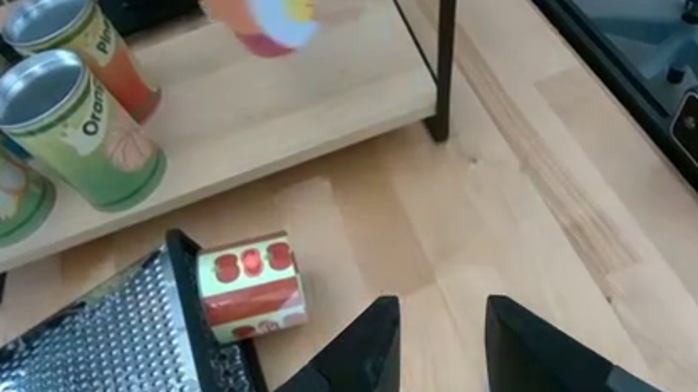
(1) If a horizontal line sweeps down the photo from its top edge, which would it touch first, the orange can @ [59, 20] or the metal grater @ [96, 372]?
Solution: the orange can
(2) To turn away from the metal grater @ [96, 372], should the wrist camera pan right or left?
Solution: right
